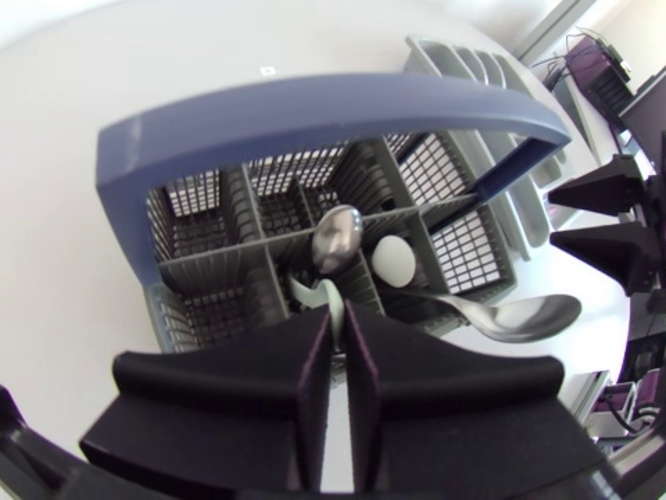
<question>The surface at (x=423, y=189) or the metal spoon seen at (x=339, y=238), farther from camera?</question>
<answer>The surface at (x=423, y=189).</answer>
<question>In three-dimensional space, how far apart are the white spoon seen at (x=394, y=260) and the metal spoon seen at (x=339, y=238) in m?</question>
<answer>0.033 m.</answer>
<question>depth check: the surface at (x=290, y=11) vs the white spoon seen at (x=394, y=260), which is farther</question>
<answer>The surface at (x=290, y=11).</answer>
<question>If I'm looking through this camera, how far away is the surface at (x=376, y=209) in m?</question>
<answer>0.227 m.</answer>
